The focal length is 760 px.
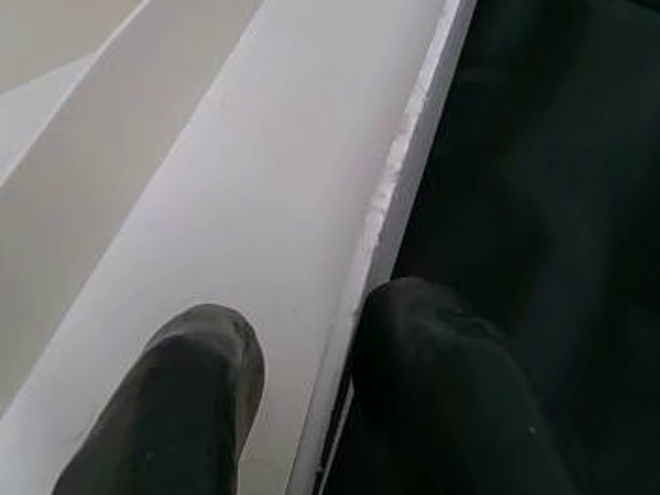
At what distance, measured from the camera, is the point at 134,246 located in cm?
16.0

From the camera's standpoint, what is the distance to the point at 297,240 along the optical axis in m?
0.153

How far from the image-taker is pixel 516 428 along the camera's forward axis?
6.7 cm

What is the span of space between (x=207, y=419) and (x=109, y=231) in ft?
0.318

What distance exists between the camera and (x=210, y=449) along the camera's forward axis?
0.207 ft

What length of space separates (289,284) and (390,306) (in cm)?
5.6

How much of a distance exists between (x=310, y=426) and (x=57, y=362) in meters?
0.071

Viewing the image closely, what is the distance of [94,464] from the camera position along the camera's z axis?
65mm

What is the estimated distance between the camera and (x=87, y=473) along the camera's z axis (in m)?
0.065

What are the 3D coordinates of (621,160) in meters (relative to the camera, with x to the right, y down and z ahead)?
(0.075, -0.023, 0.207)

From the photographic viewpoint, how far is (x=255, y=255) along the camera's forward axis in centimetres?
15.0

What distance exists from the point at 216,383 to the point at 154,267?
9.2 centimetres

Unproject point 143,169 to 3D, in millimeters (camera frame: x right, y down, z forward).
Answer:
(-41, -17, 164)

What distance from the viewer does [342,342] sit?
0.306 ft

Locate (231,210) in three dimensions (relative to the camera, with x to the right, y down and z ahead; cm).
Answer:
(-2.2, -0.8, 16.8)

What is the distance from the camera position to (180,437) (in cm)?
6.5

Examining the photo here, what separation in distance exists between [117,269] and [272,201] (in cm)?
3.7
